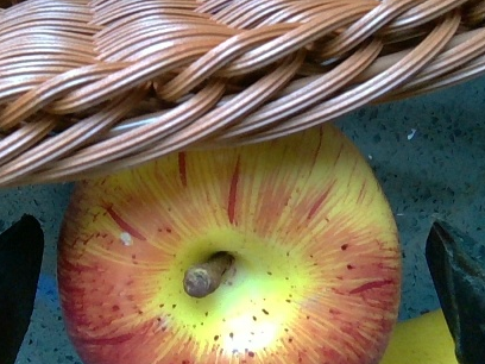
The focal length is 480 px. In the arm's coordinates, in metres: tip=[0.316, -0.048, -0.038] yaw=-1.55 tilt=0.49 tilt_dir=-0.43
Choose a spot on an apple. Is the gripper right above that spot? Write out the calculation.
Apple: pixel (231, 276)
Spot straight below the gripper: (228, 233)
Gap right in the picture ≈ -0.001 m
Gap up in the picture ≈ -0.007 m
Picture right, in the arm's axes = (cos(yaw), sin(yaw)) = (cos(-1.55), sin(-1.55)) = (0.021, -1.000)
Picture up, in the arm's axes = (-sin(yaw), cos(yaw)) = (1.000, 0.021)
Move = gap right · picture right + gap up · picture up = -0.001 · (0.021, -1.000) + (-0.007) · (1.000, 0.021) = (-0.007, 0.001) m
Target = tip + move = (0.316, -0.048) + (-0.007, 0.001) = (0.309, -0.047) m
Distance to move = √((-0.007)² + 0.001²) = 0.007 m
Lined up (within 0.02 m)? 0.007 < 0.02, so yes
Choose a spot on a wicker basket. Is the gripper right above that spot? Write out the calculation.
Wicker basket: pixel (43, 11)
Spot straight below the gripper: (228, 233)
Gap right in the picture ≈ -0.039 m
Gap up in the picture ≈ 0.048 m
Picture right, in the arm's axes = (cos(yaw), sin(yaw)) = (cos(-1.55), sin(-1.55)) = (0.021, -1.000)
Picture up, in the arm's axes = (-sin(yaw), cos(yaw)) = (1.000, 0.021)
Move = gap right · picture right + gap up · picture up = -0.039 · (0.021, -1.000) + 0.048 · (1.000, 0.021) = (0.047, 0.040) m
Target = tip + move = (0.316, -0.048) + (0.047, 0.040) = (0.363, -0.008) m
Distance to move = √(0.047² + 0.040²) = 0.062 m
Lined up (within 0.02 m)? 0.062 ≥ 0.02, so no
